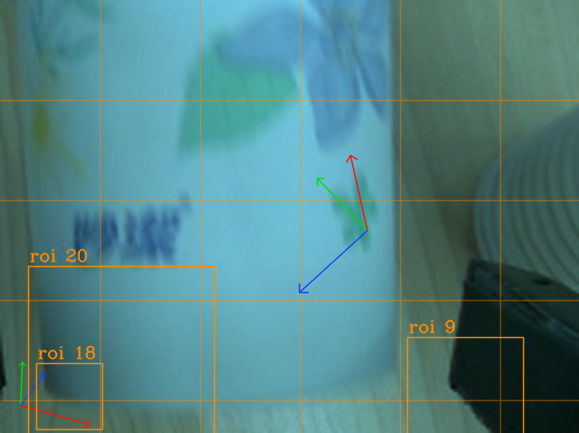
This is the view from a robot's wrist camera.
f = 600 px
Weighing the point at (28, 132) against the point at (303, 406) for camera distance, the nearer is the point at (28, 132).
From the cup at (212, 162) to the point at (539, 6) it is 0.237 m.
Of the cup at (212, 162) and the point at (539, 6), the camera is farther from the point at (539, 6).
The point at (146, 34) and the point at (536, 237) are 0.163 m apart.
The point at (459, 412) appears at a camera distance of 0.204 m.
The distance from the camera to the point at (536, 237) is 0.199 m.
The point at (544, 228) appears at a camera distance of 0.196 m.
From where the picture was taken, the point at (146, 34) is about 0.066 m away.
